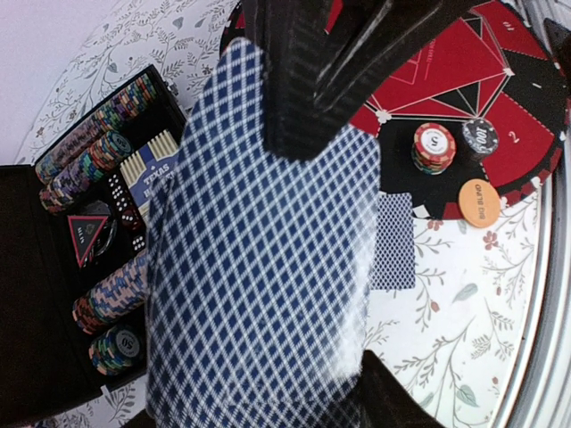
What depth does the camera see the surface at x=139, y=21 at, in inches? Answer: It's 15.5in away.
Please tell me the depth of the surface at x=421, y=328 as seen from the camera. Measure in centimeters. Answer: I'd estimate 23.3cm.
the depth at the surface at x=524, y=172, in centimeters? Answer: It's 25.4cm away.
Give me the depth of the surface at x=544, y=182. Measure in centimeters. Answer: I'd estimate 24.8cm.
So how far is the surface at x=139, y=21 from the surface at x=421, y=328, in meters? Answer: ~0.566m
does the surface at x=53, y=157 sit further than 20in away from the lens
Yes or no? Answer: no
